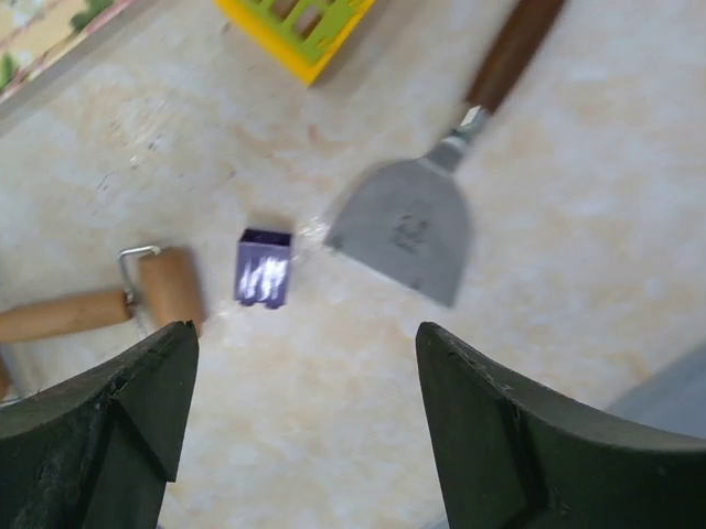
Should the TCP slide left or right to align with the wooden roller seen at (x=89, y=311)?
left
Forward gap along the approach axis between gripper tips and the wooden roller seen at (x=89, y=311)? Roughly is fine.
4 inches
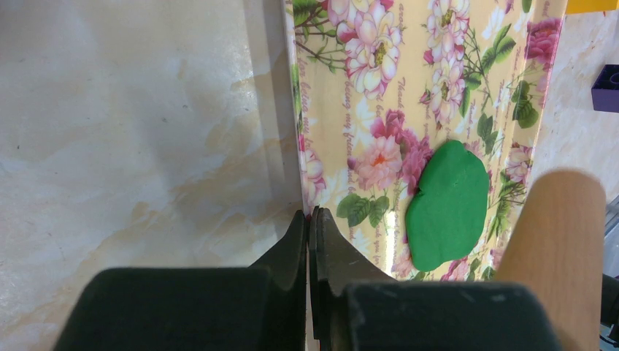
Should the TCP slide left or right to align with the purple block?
right
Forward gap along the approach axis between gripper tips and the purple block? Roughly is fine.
7 inches
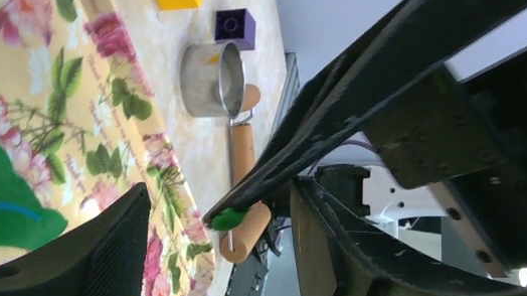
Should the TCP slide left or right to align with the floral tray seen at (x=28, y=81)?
left
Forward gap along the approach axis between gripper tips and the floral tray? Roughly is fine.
3 inches
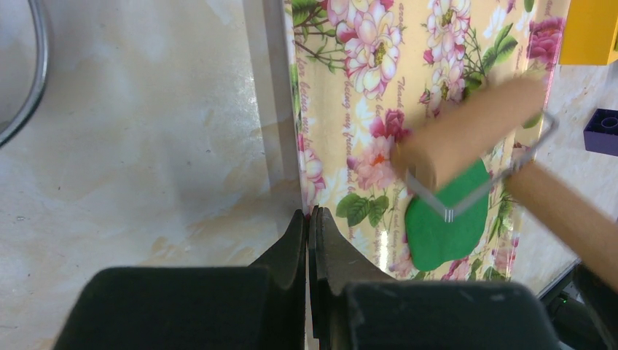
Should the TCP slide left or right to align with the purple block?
right
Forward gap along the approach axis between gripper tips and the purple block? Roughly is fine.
7 inches
